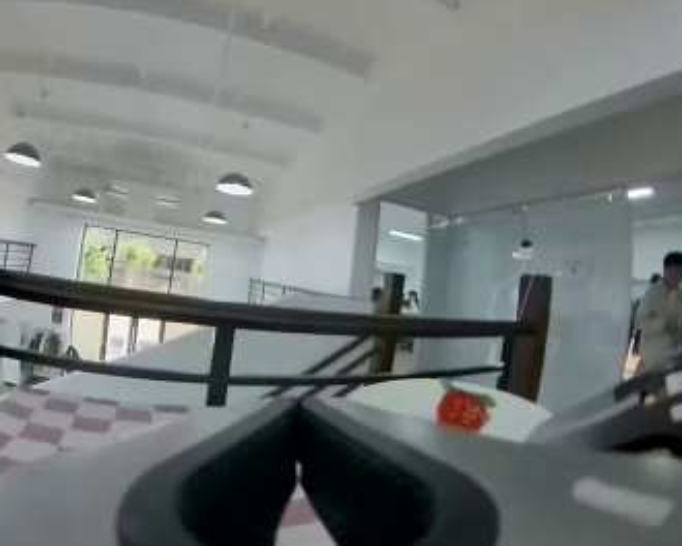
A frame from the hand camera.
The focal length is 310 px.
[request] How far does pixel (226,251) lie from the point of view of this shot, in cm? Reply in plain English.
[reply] Seen from the camera, pixel (226,251) lies at a depth of 575.0 cm.
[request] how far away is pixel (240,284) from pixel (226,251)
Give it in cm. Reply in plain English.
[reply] Pixel (226,251) and pixel (240,284) are 71.2 cm apart.
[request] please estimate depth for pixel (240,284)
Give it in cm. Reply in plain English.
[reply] The camera sees pixel (240,284) at a depth of 587.0 cm.
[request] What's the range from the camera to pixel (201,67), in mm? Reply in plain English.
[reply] From where the picture was taken, pixel (201,67) is about 3160 mm away.
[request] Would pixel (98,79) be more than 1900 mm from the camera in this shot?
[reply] yes
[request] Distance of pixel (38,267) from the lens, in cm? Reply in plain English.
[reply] From the lens, pixel (38,267) is about 429.0 cm away.
